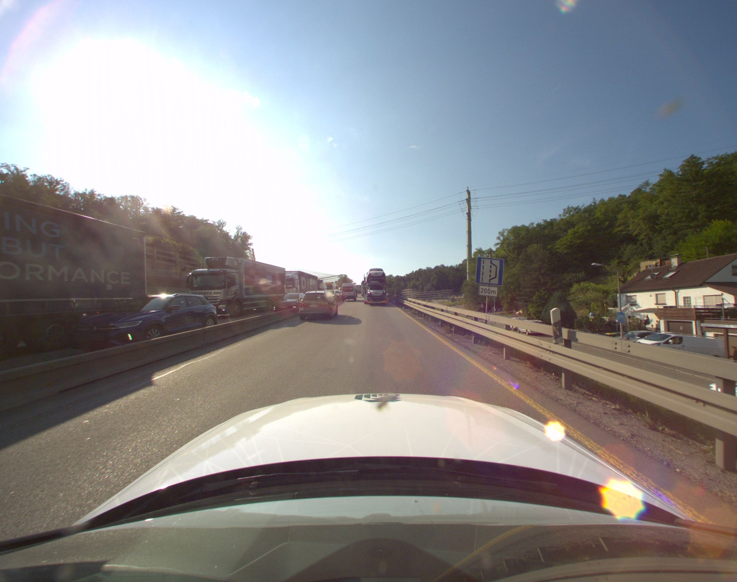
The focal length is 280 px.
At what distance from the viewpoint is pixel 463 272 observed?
8.82m

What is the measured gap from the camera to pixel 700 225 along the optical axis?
40.2 m

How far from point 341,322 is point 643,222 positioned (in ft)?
238

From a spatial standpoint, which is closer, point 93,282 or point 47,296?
point 47,296

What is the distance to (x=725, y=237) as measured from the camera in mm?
33089

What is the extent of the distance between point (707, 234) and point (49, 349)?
2347 inches

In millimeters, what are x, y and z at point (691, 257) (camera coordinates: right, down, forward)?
(40558, -3964, 35151)

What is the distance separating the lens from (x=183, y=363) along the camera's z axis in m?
6.06

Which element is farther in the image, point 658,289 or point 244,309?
point 658,289

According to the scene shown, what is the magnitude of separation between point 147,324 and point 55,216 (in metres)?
4.18

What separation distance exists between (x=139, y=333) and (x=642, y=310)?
4310cm

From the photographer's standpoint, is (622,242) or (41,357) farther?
(622,242)

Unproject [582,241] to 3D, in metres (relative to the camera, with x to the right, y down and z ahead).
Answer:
(53.57, -12.09, 70.69)

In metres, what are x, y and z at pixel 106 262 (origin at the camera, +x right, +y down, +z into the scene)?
(-8.94, -0.89, 9.22)

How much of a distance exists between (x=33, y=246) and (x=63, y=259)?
2.44 ft

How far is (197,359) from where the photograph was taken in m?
6.40

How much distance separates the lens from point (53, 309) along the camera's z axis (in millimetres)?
7630

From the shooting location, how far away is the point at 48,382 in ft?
13.6

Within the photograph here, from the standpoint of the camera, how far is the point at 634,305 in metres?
33.7

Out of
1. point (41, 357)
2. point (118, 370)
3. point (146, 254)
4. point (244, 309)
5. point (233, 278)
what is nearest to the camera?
point (118, 370)

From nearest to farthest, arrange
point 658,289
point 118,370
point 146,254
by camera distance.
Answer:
point 118,370
point 146,254
point 658,289

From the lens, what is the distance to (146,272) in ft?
35.7

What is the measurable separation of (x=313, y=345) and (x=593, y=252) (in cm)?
8542
